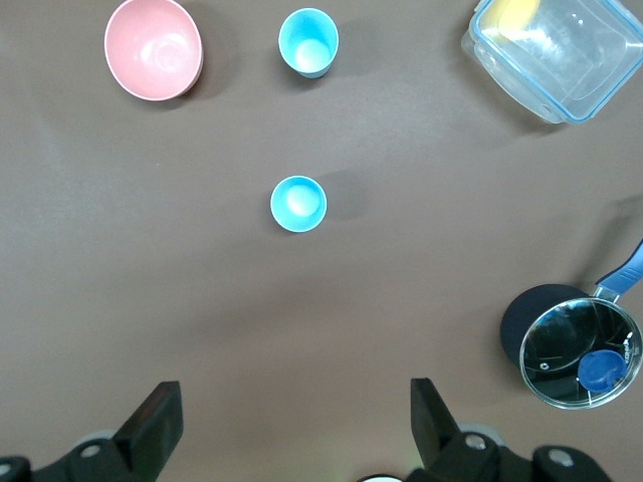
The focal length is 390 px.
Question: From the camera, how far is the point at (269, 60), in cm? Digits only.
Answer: 57.3

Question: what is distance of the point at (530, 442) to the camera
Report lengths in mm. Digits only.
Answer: 676

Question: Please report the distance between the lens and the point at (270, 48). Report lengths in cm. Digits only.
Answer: 57.0

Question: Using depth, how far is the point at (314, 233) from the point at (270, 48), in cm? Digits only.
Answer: 28.4

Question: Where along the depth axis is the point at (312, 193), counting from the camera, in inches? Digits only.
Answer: 23.6

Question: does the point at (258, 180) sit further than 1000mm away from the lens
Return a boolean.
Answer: False

